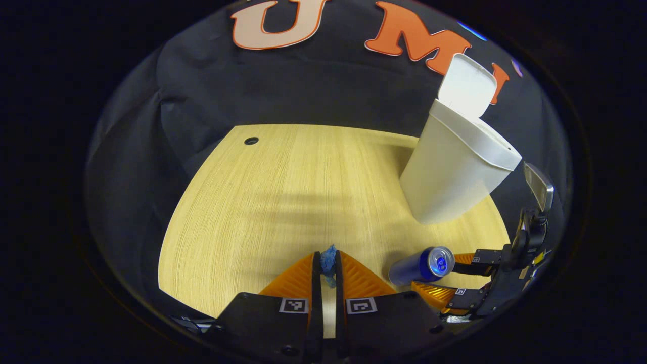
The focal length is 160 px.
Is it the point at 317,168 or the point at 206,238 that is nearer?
the point at 206,238

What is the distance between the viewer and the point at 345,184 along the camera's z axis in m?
0.366

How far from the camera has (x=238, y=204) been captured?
0.302 meters

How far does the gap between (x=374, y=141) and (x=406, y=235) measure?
1.223 ft

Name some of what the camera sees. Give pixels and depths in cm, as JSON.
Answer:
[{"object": "blue crumpled paper", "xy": [328, 262], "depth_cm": 11.4}, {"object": "desk", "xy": [282, 192], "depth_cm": 33.6}]

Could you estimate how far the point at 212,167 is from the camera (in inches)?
14.54

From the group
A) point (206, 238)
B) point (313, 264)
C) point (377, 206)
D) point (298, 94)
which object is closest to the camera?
point (313, 264)

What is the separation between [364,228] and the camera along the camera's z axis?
11.51 inches

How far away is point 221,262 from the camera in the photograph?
214 mm

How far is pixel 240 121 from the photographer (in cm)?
52.0

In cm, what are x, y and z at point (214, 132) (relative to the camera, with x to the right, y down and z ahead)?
(-44.5, -24.9, 51.7)

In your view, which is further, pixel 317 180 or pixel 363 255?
pixel 317 180

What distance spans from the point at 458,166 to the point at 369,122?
0.418m

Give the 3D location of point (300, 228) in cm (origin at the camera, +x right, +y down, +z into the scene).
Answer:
(-4.2, 8.8, 28.2)

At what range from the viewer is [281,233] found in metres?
0.272

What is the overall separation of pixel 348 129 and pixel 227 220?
19.91 inches

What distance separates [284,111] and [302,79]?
155 millimetres

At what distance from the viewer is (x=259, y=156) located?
1.344ft
